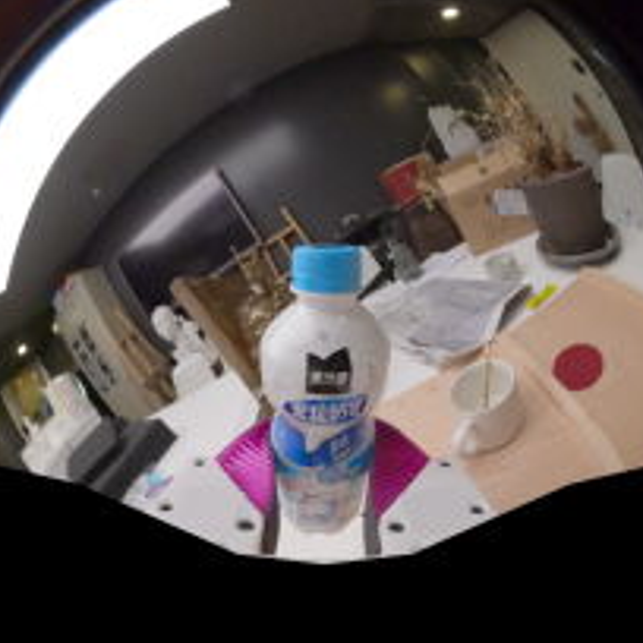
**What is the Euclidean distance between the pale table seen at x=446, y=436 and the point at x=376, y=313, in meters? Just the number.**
0.518

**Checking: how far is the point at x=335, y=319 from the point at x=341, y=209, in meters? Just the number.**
2.417

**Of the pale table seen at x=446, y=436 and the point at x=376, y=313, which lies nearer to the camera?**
pale table seen at x=446, y=436

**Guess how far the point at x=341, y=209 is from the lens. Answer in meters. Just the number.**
2.293

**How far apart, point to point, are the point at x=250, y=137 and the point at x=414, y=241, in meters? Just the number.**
1.775

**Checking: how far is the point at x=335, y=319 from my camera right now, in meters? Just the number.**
0.093

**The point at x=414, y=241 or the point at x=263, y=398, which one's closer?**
point at x=263, y=398

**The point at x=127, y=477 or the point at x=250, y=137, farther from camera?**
point at x=250, y=137

